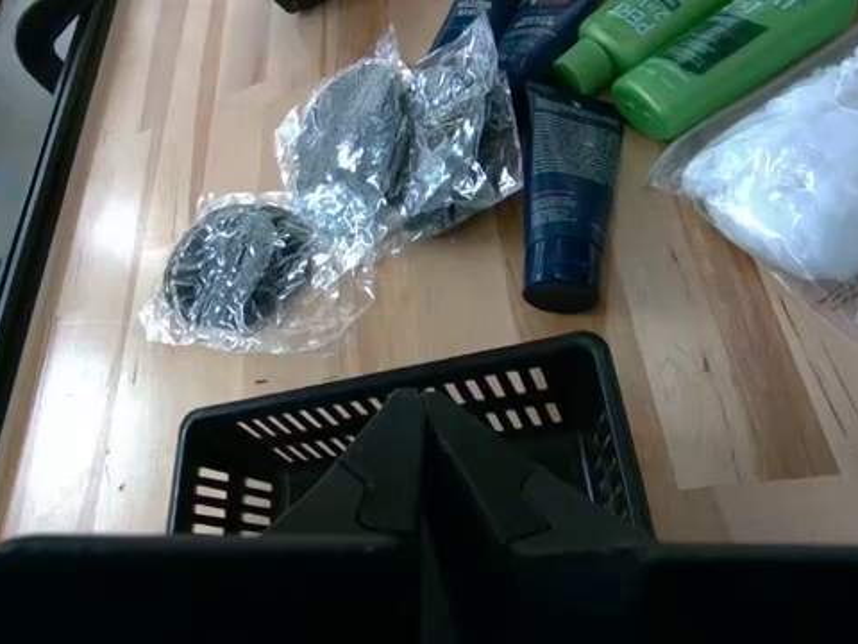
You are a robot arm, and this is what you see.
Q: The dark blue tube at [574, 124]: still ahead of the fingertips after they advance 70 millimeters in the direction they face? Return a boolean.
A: True
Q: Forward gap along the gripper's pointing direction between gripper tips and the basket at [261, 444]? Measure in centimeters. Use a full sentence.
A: The gripper's remaining advance to be level with the basket at [261, 444] is 10.7 centimeters.
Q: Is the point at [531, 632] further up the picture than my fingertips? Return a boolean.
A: False.
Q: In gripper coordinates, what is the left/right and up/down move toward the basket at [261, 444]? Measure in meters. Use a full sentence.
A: Aligning the claw with the basket at [261, 444] in the gripper's frame takes 0.053 meters to the left and 0.069 meters down.
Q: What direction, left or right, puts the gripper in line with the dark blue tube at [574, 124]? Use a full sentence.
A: Measured against the claw, the dark blue tube at [574, 124] lies right.
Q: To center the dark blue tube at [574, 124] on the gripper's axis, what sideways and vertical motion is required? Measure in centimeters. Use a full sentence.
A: To center the dark blue tube at [574, 124] on the tool axis, the gripper moves 7.5 centimeters to the right and 5.3 centimeters up.
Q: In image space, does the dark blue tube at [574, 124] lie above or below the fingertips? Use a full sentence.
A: In the photo, the dark blue tube at [574, 124] is above the fingertips.
